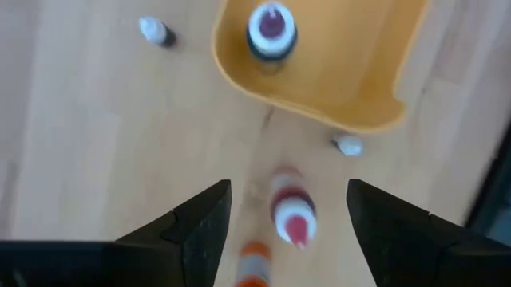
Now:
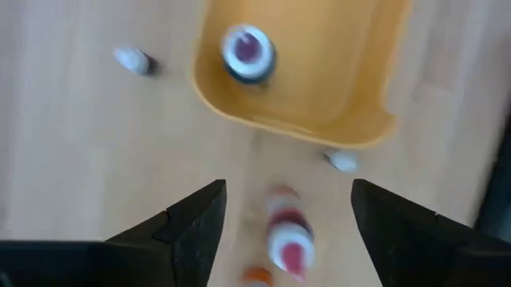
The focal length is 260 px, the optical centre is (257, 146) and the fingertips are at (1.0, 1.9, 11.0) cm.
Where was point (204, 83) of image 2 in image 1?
[224, 55]
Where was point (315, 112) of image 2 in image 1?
[327, 94]
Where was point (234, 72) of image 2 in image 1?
[255, 48]
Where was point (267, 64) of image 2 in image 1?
[288, 43]
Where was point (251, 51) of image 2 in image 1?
[277, 28]
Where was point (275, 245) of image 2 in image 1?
[279, 218]
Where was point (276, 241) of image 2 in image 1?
[280, 214]
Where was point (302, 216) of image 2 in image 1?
[306, 193]
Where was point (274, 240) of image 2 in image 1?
[278, 214]
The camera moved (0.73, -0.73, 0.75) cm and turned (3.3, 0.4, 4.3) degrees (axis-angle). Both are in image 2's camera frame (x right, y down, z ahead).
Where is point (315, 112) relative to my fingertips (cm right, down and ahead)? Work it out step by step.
In image 1: (327, 94)
Lens distortion: small
Without the rotation = (327, 94) rotated by (-3.3, -0.4, -4.3) degrees = (321, 105)
Shift in y = 105 − 112 = -7 px, too small to triangulate
Estimated depth ≈ 24.5 cm
Right of the camera = (x − centre x) × depth / focal length = (315 − 257) × 24.5 / 260 = 5.5 cm
Down from the camera = (y − centre y) × depth / focal length = (112 − 146) × 24.5 / 260 = -3.2 cm
Offset = (right, down, depth) − fingertips = (5.5, -3.2, 24.5) − (1.0, 1.9, 11.0) = (4.5, -5.1, 13.5) cm
If I closed now, would that point be between the fingertips? no
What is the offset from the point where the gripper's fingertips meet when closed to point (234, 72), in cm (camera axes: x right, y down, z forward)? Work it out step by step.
In image 1: (255, 48)
Lens distortion: small
Without the rotation = (255, 48) rotated by (-3.3, -0.4, -4.3) degrees = (247, 65)
Shift in x = 247 − 234 = 13 px
Pixels from centre = 247 − 257 = -10 px
Depth = (focal length × move right − pixels from centre × move ahead) / shift = (260 × 0.73 − (-10) × 0.75) / 13 = (189.8 − (-7.5)) / 13 = 197.3 / 13 = 15.2 cm
Right of the camera = (x − centre x) × depth / focal length = (234 − 257) × 15.2 / 260 = -1.3 cm
Down from the camera = (y − centre y) × depth / focal length = (72 − 146) × 15.2 / 260 = -4.3 cm
Offset = (right, down, depth) − fingertips = (-1.3, -4.3, 15.2) − (1.0, 1.9, 11.0) = (-2.3, -6.2, 4.2) cm
If I closed now, would that point be between the fingertips? no
